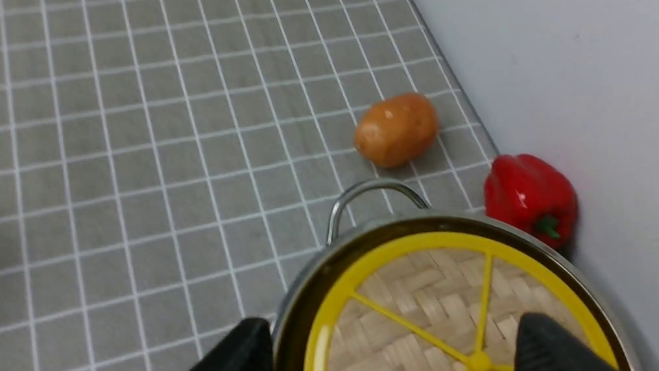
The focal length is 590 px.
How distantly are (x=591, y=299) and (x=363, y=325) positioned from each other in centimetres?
18.8

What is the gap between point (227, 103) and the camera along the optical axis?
0.612 metres

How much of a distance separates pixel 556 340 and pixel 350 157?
19.43 inches

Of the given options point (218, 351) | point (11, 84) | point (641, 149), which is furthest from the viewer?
point (11, 84)

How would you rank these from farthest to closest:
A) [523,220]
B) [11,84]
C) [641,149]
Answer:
[11,84], [523,220], [641,149]

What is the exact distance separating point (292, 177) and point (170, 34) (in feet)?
0.721

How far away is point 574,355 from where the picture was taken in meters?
0.092

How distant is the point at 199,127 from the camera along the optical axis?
23.41 inches

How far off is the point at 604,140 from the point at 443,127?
193 millimetres

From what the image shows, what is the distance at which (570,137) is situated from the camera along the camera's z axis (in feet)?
1.619

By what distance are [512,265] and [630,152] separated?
0.123m

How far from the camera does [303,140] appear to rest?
0.596 metres

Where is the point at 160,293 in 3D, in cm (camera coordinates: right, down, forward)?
(-14.0, 9.0, 50.1)

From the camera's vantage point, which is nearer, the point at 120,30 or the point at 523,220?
the point at 523,220

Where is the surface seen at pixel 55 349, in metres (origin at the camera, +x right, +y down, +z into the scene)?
(-0.212, 0.127, 0.473)

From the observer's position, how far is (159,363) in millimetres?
470

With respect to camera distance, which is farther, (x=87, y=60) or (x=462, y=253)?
(x=87, y=60)

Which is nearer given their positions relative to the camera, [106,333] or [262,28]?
[106,333]

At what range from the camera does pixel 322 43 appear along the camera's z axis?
0.668m

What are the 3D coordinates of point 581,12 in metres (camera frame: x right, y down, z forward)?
(0.191, -0.132, 0.439)

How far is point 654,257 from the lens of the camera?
433 mm

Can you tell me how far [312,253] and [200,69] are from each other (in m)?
0.242

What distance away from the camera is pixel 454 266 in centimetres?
43.0
